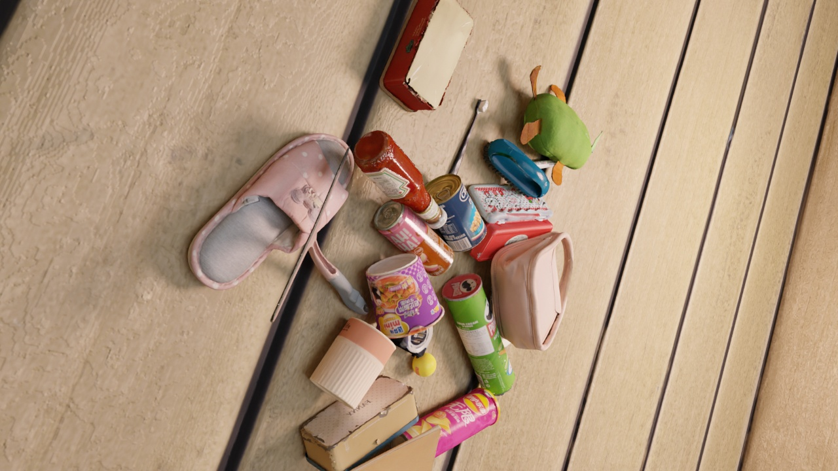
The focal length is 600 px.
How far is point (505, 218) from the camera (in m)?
1.06
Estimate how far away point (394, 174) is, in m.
0.81
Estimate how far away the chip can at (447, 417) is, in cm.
103.7
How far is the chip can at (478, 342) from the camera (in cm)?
107.3
